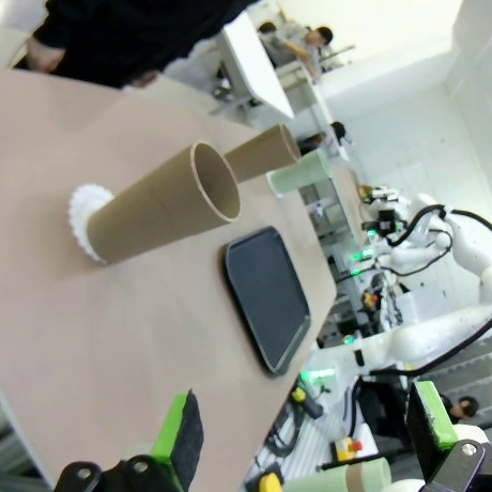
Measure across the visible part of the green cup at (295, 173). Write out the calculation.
Real size ~ 17.1 cm
Edge pixels: (270, 183), (327, 162)
Size in the image = sqrt((327 - 270)**2 + (183 - 162)**2) = 61 px
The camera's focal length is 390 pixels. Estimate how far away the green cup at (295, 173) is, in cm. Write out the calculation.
Depth = focal length * real size / size in the image = 390 * 17.1 / 61 = 109.3 cm
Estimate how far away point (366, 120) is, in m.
5.203
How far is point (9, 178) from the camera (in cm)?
31.4
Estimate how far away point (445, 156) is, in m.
5.031
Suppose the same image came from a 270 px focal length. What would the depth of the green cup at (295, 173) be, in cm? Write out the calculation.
Depth = focal length * real size / size in the image = 270 * 17.1 / 61 = 75.7 cm
